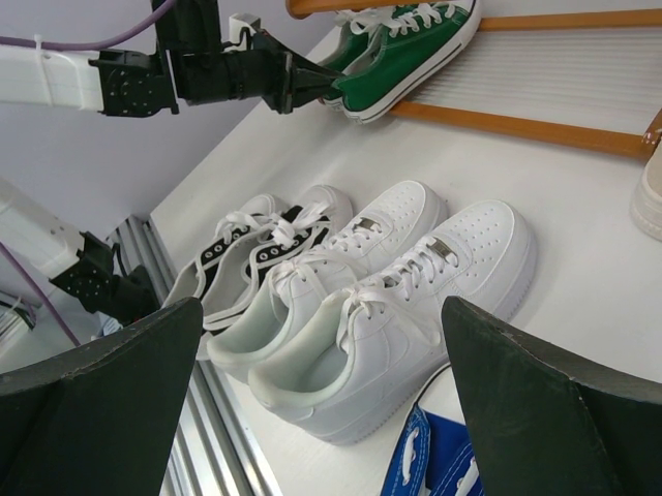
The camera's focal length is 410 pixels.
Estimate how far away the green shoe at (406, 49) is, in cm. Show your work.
Actual size ≈ 9.5 cm
Endpoints: (383, 20), (428, 77)
Size in pixels = √((428 - 383)² + (77 - 20)²) = 73 px
Depth = focal length × actual size / size in pixels = 410 × 9.5 / 73 = 53.4 cm
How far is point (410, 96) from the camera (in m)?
0.595
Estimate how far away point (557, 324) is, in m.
0.335
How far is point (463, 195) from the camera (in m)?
0.453
